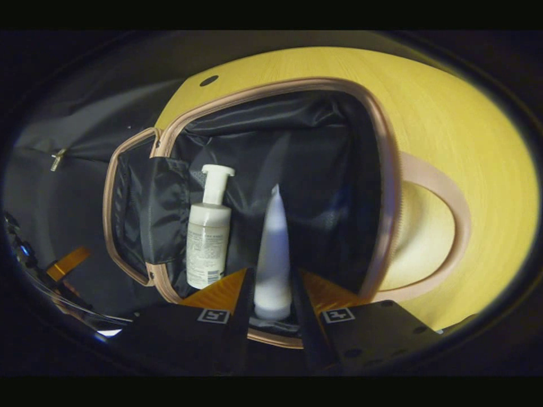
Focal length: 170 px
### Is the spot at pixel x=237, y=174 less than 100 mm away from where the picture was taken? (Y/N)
N

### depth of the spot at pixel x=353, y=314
Roughly 62 mm from the viewpoint.

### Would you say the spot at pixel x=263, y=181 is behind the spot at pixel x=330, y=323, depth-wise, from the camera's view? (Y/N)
Y

